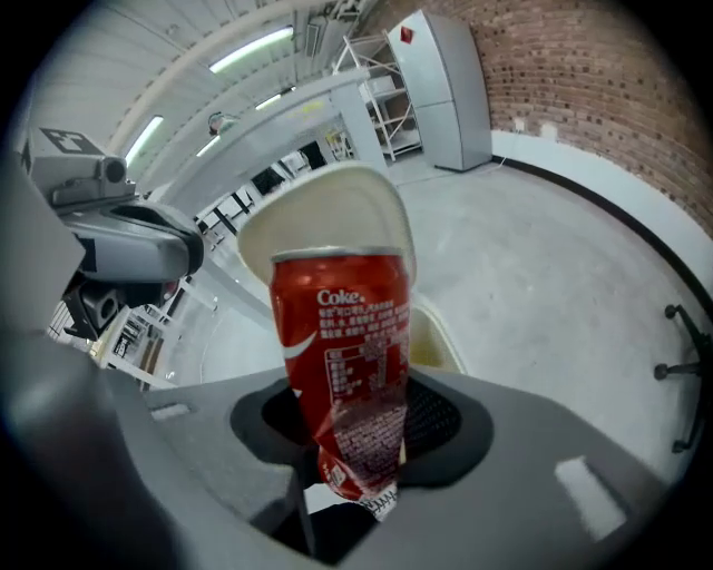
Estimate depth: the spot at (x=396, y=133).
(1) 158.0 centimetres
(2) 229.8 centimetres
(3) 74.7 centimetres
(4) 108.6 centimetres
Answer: 2
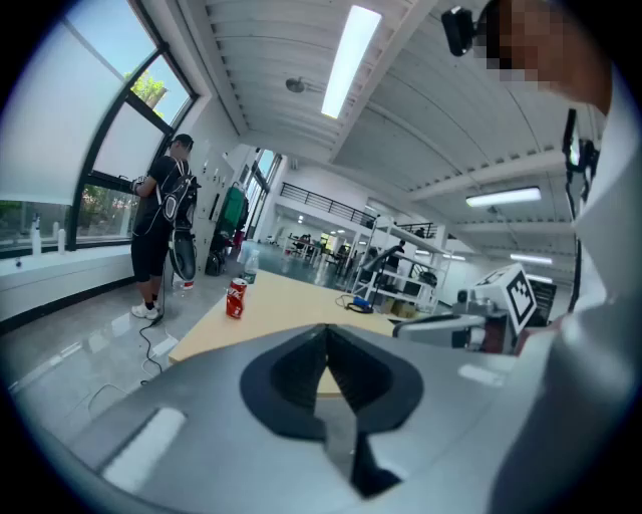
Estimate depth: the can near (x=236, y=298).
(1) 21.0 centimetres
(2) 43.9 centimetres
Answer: 2
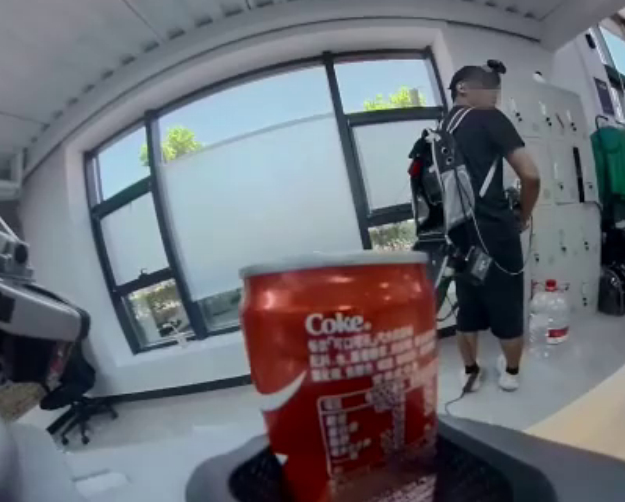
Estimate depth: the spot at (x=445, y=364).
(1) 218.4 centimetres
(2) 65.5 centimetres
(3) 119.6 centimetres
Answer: 3
